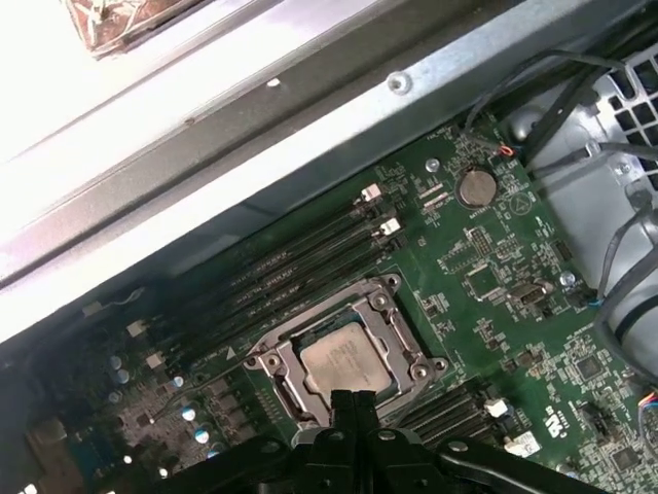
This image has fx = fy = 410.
camera-to-point at (350, 457) distance: 0.100 m
camera-to-point at (173, 210) distance: 0.085 m
the point at (303, 203) ↔ the point at (350, 457) distance: 0.153 m
measured depth of the point at (324, 234): 0.232 m
